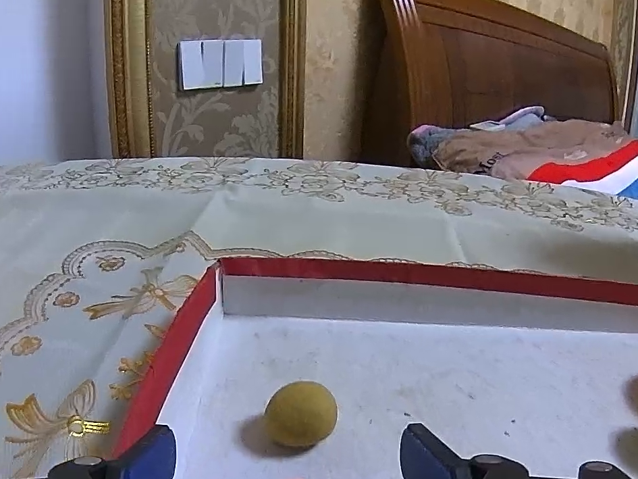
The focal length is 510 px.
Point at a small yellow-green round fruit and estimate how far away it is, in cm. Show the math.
Location: (302, 411)
Edge pixels: (264, 414), (337, 414)
Span in pixels = 337 - 264 = 73 px
True span ≈ 2.9 cm
Depth = focal length · true span / span in pixels = 510 · 2.9 / 73 = 20.3 cm
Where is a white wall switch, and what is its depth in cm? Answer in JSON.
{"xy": [254, 51], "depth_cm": 86.8}
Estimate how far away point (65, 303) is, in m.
0.294
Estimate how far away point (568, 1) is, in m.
1.623
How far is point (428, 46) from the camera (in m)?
1.079
